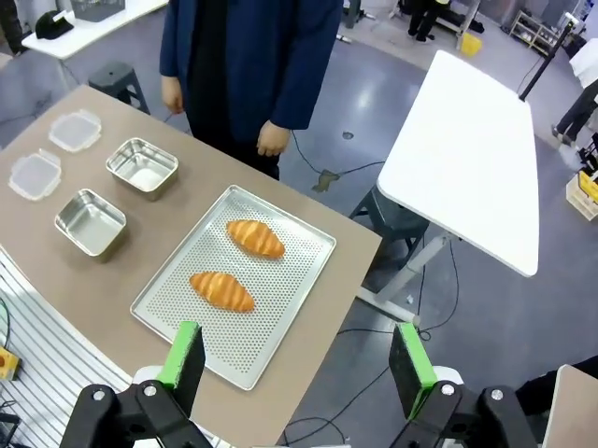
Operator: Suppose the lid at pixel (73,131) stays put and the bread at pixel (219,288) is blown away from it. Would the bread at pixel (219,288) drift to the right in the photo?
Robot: yes
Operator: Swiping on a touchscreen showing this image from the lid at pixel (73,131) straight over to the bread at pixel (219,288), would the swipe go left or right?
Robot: right
